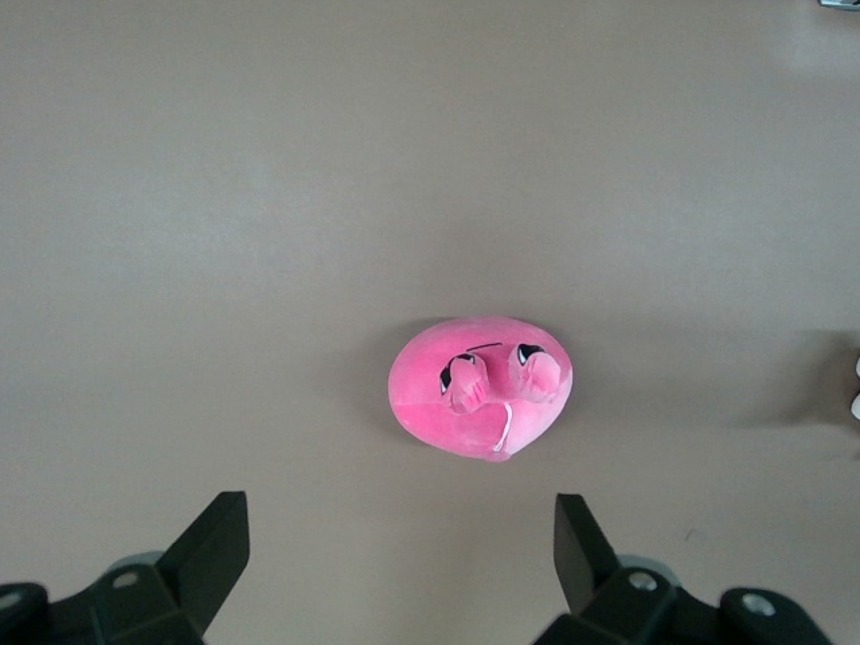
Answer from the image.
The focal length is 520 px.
- Would you say the pink toy seen at (479, 386) is left or right of the gripper?
- Right
- How far is the pink toy seen at (479, 386) in front of your fingers, counting only the gripper's forward direction?
- 26.9 cm
